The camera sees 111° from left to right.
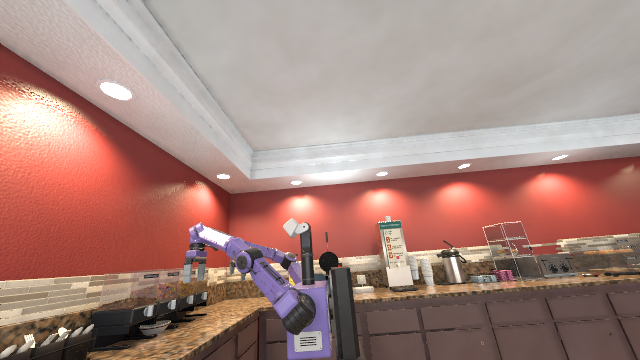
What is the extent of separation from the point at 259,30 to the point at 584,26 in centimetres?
189.1

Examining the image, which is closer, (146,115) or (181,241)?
(146,115)

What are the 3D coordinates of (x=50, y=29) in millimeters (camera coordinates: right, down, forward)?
(-983, -549, 818)

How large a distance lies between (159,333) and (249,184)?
1510 millimetres

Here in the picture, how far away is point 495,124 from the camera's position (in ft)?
7.54

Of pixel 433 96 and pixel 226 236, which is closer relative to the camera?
pixel 226 236

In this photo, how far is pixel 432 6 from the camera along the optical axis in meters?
1.15

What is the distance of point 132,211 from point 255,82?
3.655ft

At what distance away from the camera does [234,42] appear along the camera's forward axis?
124.8 cm

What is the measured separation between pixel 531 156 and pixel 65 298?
370.1 cm

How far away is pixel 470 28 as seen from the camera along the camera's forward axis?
127.9 cm

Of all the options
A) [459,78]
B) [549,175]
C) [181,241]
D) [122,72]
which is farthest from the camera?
[549,175]

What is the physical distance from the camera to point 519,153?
89.89 inches

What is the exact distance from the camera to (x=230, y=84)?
1.53 metres

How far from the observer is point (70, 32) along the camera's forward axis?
833 millimetres

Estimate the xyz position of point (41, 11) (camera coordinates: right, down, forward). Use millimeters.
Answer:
(-946, -572, 762)

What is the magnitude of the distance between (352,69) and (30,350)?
1895mm

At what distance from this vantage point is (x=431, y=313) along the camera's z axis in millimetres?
1684

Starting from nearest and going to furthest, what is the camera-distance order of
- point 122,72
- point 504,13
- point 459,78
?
point 122,72, point 504,13, point 459,78

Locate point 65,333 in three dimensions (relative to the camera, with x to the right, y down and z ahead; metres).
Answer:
(-0.929, 0.560, 0.819)

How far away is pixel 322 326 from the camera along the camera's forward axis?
0.88 metres

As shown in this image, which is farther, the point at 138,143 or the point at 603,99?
the point at 603,99

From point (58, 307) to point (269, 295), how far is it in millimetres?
926
